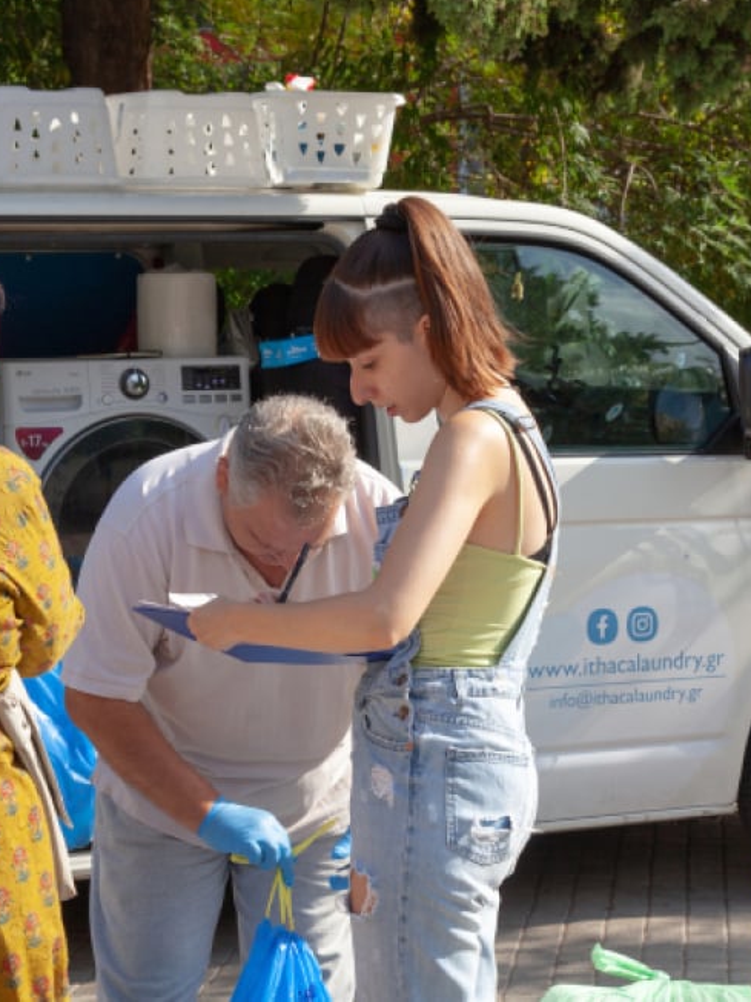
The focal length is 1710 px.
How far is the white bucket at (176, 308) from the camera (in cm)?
594.1
